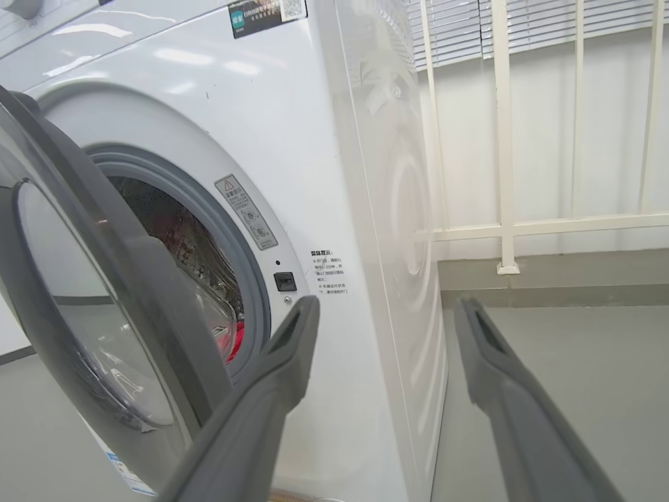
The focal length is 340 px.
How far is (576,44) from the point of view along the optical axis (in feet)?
2.606

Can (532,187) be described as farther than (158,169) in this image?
Yes

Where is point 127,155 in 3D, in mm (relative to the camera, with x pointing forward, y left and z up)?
(369, 210, 98)

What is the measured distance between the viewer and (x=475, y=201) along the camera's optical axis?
1.011 metres

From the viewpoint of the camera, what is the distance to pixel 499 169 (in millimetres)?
955

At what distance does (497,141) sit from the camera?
0.928 metres

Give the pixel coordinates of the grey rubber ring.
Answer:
(249, 279)

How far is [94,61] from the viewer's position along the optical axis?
32.7cm

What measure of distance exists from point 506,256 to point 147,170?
951 millimetres

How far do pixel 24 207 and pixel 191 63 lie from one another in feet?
0.909

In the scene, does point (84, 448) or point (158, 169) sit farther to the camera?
point (84, 448)

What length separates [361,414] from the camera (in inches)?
14.50

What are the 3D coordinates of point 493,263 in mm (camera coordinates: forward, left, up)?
(1067, -521, -40)

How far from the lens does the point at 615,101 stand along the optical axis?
82.3 cm

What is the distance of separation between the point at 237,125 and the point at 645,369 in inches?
34.55

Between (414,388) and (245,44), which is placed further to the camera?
(414,388)

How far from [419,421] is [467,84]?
0.870m

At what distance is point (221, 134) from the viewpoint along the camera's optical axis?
0.995 ft
